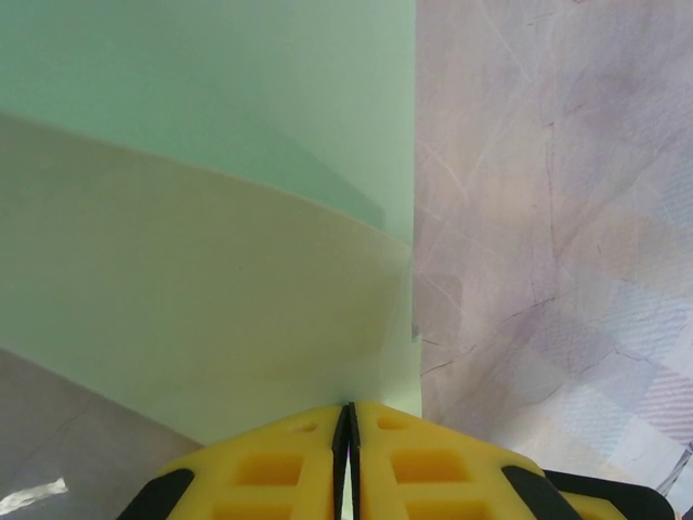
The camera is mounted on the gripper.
A string stretched from point column 513, row 125 to point column 365, row 365 would measure 6 cm.
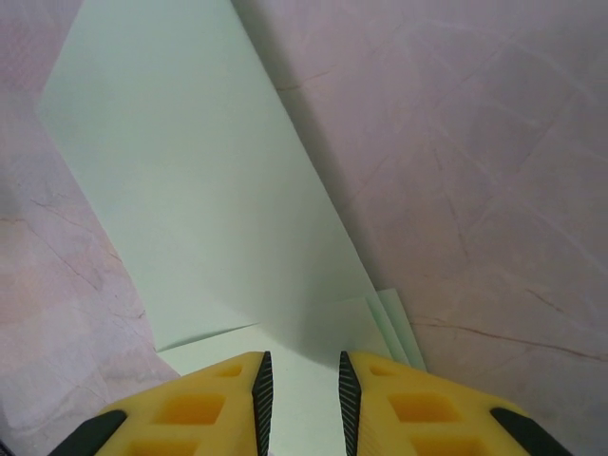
A string stretched from point column 210, row 205 to point column 372, row 315 would measure 5 cm.
